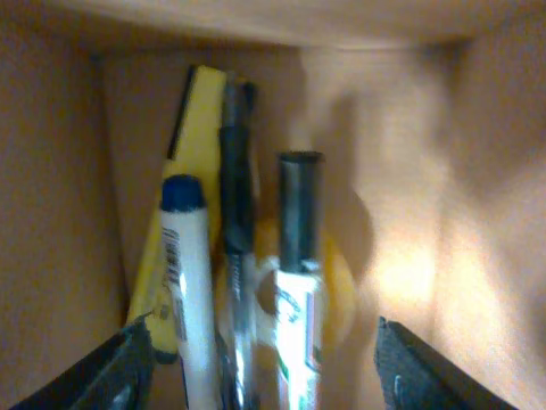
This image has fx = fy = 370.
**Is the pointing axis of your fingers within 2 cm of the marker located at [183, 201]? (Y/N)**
N

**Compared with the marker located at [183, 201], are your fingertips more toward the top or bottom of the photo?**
bottom

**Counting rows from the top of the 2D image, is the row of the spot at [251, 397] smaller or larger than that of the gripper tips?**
larger

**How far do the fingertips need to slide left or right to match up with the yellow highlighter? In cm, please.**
left: 2.7

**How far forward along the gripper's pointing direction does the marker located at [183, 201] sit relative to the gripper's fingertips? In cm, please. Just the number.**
4.0

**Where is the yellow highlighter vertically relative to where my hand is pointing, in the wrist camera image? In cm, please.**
up: 3.2

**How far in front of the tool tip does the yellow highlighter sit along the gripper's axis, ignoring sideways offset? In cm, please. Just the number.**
5.6

